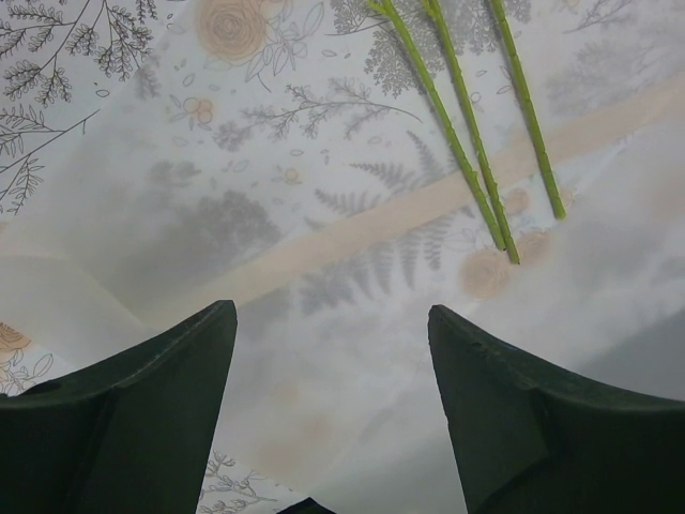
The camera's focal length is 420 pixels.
What's the camera depth reading for the cream ribbon at (x=376, y=220)? Tell me briefly.

Depth: 29 cm.

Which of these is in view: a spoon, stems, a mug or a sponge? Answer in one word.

Stems

the surface at (x=560, y=153) further from lens than the surface at (x=192, y=118)

yes

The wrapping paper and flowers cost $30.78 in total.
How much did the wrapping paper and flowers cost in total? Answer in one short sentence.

They cost $30.78 in total.

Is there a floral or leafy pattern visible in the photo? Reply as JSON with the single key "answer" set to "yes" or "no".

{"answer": "yes"}

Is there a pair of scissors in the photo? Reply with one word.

No

